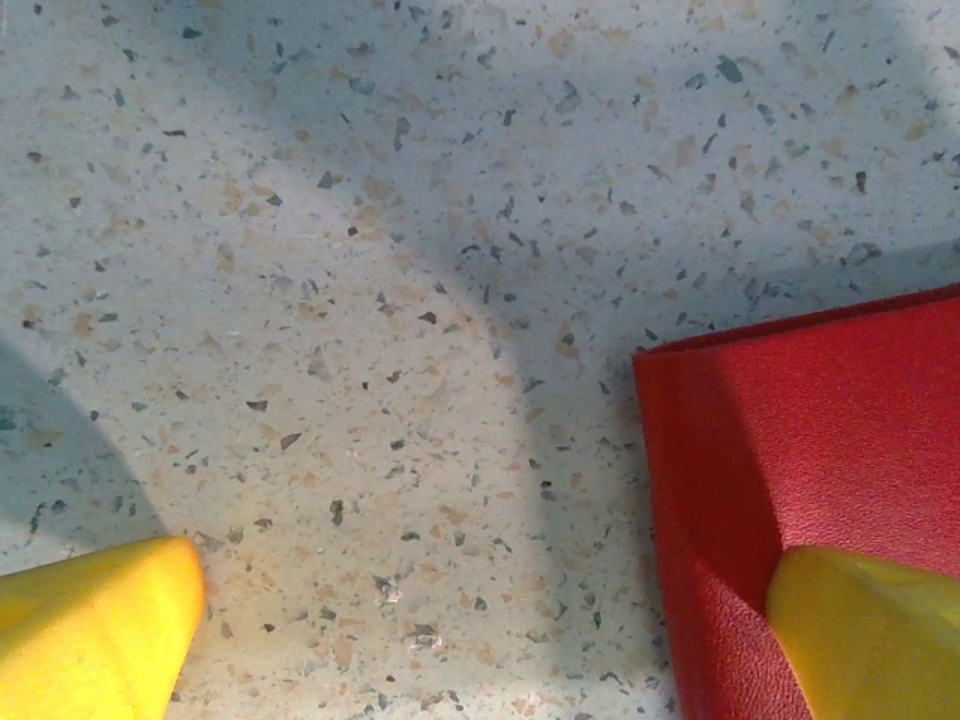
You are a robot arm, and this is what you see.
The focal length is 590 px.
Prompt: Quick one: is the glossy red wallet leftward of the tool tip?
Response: No

